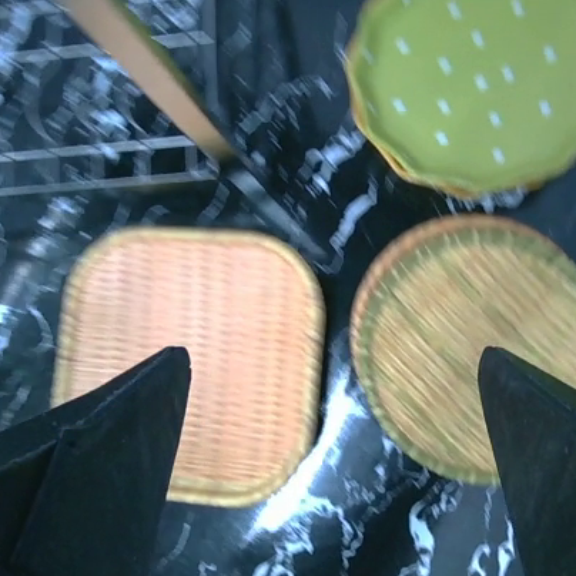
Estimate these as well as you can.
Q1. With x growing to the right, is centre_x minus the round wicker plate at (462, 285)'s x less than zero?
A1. yes

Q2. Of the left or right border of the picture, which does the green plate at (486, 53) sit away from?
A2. left

